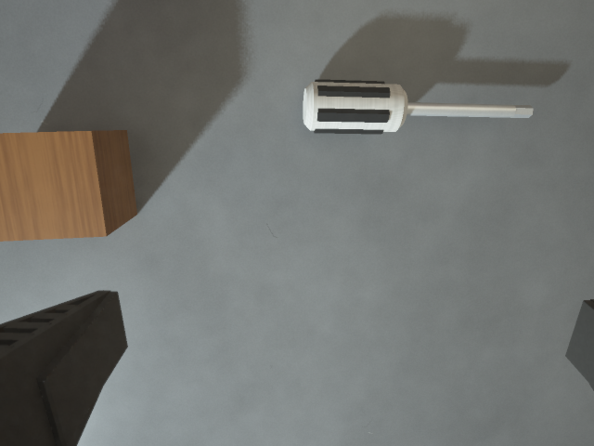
Input: Distance to point (x=473, y=409) exceeds distance to the screwdriver seen at (x=381, y=108) by how much (centimeters)? Reply in plain English.
Output: The gap is 7.5 centimeters.
Input: Determine the distance from the block seen at (x=65, y=184) to the screwdriver seen at (x=381, y=108). (Unit: centimeters) Reply in plain English.
Output: Roughly 14.4 centimeters in a straight line.
Input: Less than 9 centimeters between the lens and point (x=524, y=22)? Write 1 for yes and 0 for no.
Output: 0
Input: Tell which is farther away: the block seen at (x=65, y=184) or point (x=428, y=4). Reply in plain English.
Output: My answer is point (x=428, y=4).
Input: what is distance between point (x=43, y=293) and point (x=524, y=22)
(Unit: centimeters) Reply in plain English.
Output: That's roughly 29.8 centimeters.
